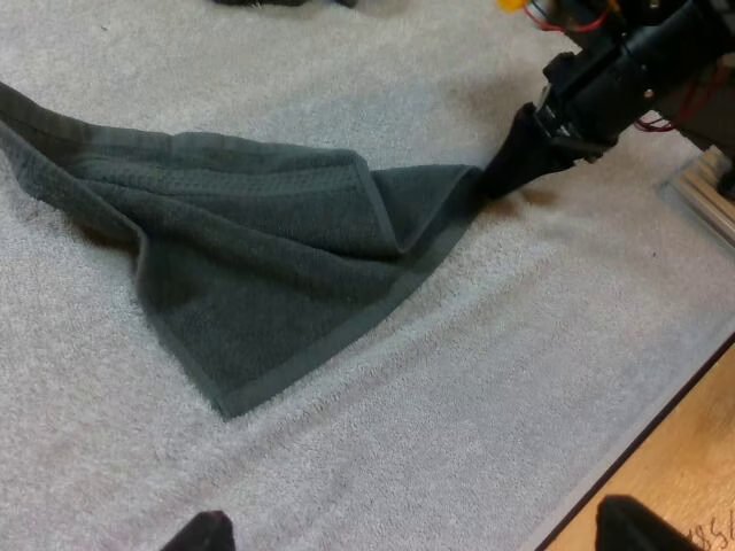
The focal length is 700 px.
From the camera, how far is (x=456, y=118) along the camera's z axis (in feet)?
1.785

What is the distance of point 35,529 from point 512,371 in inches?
11.09

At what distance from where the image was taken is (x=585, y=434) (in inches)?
17.39

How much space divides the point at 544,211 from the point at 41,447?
37.2 cm

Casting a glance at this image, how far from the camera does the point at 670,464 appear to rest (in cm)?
44.4

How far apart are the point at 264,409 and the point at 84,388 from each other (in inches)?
3.72

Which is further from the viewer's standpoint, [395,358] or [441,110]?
[441,110]

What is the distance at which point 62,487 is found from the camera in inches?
13.25

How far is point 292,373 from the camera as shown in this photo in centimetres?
40.8

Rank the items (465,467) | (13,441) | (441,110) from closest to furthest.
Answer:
(13,441), (465,467), (441,110)

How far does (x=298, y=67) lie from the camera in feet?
1.685

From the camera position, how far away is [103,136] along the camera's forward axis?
0.429 metres

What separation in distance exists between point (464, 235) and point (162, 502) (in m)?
0.263

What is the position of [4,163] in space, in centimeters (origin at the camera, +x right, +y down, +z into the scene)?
(-21.7, -7.1, 40.3)

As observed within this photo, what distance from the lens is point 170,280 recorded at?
1.328ft

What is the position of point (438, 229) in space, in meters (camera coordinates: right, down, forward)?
(0.038, -0.041, 0.486)

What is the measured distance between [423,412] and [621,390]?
142 millimetres

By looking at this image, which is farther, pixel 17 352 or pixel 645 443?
pixel 645 443

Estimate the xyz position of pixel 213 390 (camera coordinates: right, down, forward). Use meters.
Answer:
(-0.094, 0.057, 0.388)

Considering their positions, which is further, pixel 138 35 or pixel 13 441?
pixel 138 35

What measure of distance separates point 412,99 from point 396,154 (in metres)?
0.063

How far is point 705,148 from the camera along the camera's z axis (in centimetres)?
62.4

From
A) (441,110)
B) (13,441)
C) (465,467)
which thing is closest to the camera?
(13,441)
